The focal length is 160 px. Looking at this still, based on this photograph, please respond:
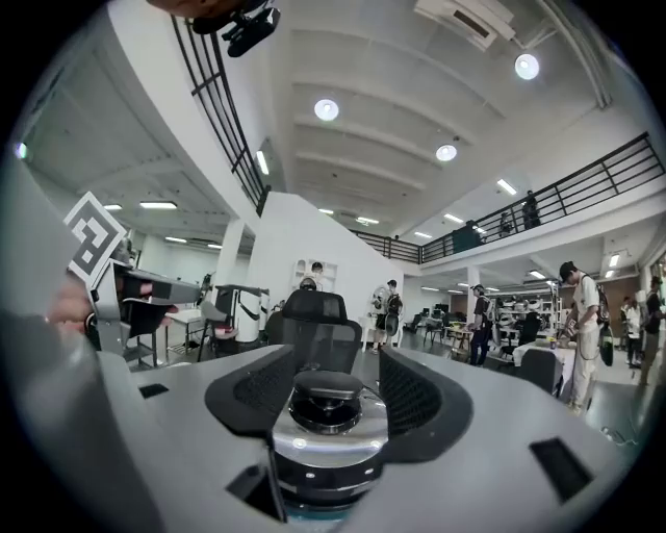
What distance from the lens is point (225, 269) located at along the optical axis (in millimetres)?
2846

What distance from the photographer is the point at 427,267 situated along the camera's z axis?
6.27 meters

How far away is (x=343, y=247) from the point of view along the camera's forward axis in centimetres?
433.6

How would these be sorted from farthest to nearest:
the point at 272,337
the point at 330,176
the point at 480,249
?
the point at 330,176 → the point at 480,249 → the point at 272,337

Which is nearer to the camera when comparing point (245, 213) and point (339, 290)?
point (245, 213)

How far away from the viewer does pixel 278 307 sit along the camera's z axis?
3443mm

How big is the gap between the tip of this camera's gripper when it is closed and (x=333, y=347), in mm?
818

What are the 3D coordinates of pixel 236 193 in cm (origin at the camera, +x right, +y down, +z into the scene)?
(-199.7, -148.0, 261.3)

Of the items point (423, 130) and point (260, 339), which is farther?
point (423, 130)

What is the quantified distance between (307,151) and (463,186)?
6697 millimetres

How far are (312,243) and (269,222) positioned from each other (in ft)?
4.71

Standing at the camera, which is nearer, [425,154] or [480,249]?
[480,249]

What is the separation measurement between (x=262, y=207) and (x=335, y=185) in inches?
177.76

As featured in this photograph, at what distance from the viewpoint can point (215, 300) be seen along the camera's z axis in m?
2.31

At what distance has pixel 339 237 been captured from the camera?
436.7cm

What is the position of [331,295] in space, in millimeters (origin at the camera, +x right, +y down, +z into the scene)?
(-39, 160, 921)

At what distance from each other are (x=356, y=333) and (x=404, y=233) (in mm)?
9488

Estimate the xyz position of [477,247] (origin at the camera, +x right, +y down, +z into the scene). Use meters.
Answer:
(4.209, -0.634, 3.826)

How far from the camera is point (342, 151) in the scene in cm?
565.6

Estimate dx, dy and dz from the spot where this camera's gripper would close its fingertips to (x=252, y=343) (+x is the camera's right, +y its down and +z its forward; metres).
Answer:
(-1.521, 1.283, 2.339)

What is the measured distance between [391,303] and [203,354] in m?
3.81

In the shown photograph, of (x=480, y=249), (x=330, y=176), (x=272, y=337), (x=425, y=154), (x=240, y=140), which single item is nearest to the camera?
(x=272, y=337)

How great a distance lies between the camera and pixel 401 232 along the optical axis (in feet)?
30.59

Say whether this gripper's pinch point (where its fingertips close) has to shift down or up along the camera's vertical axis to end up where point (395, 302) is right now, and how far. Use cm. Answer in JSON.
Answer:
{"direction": "down", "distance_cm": 74.4}

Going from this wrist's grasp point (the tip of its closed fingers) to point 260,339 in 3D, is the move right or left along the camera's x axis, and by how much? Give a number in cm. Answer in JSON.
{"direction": "left", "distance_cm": 171.8}

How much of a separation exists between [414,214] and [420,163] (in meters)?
2.91

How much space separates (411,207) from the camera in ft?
25.57
